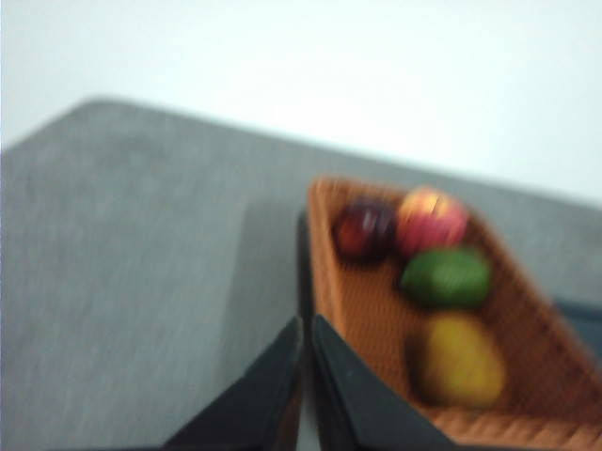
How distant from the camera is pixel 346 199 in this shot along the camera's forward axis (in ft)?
1.511

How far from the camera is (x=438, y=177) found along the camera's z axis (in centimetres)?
75.1

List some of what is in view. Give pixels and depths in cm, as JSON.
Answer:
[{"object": "golden fruit", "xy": [461, 361], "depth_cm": 27.7}, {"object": "wicker basket", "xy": [362, 315], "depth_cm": 36.3}, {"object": "red apple", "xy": [433, 221], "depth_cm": 40.4}, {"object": "dark purple fruit", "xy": [366, 230], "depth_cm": 39.4}, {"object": "green fruit", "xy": [444, 276], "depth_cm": 36.2}]

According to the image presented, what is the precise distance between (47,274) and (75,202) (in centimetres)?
11.5

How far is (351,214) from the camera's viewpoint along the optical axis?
403 mm

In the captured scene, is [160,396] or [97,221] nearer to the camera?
[160,396]

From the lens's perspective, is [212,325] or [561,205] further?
[561,205]

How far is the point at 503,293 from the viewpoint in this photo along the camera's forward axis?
1.239 feet

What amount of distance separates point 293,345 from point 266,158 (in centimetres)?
55.9

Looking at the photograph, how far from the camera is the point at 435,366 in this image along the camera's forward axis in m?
0.275

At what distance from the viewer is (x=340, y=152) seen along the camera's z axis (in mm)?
744

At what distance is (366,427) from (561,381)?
0.942ft

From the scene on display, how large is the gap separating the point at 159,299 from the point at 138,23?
0.486 m

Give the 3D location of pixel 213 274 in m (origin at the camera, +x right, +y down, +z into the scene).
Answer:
(-0.083, 0.043, 0.376)

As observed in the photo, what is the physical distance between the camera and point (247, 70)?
0.678 meters

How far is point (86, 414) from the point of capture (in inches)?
9.51

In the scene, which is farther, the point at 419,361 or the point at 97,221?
the point at 97,221

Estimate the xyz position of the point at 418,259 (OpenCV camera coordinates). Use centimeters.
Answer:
(9.8, 3.0, 38.0)
